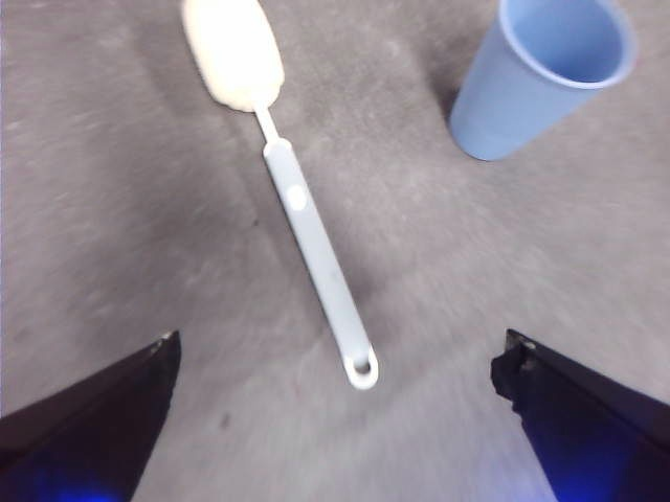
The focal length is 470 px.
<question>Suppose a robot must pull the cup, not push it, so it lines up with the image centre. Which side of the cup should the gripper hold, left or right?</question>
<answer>Left</answer>
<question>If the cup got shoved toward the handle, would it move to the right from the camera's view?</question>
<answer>No</answer>
